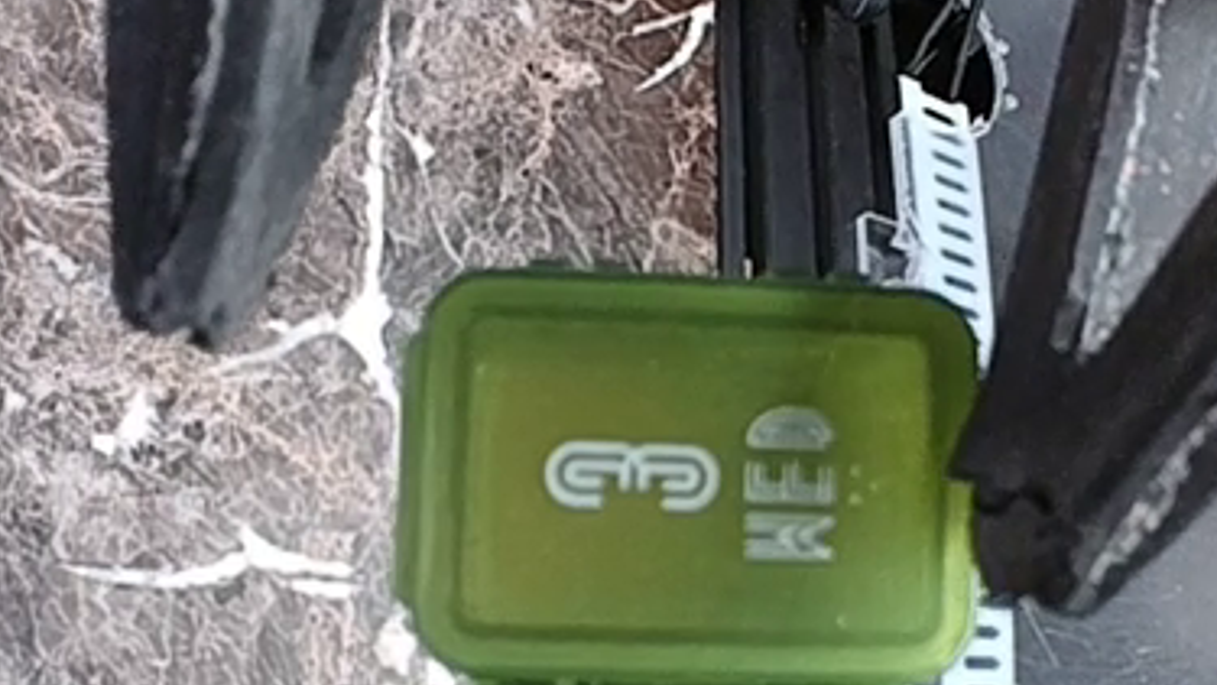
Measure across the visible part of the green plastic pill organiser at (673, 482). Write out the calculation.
Real size ~ 2.7 cm
Edge pixels: (679, 684), (698, 282)
Apparent size = sqrt((698 - 679)**2 + (684 - 282)**2) = 402 px
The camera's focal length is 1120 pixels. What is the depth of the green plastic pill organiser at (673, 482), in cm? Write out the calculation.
Distance from the camera = focal length * real size / apparent size = 1120 * 2.7 / 402 = 7.5 cm
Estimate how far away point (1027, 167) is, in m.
0.451
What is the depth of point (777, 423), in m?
0.075
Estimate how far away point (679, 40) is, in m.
0.366
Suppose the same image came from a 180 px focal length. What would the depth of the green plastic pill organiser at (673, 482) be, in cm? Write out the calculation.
Distance from the camera = focal length * real size / apparent size = 180 * 2.7 / 402 = 1.2 cm
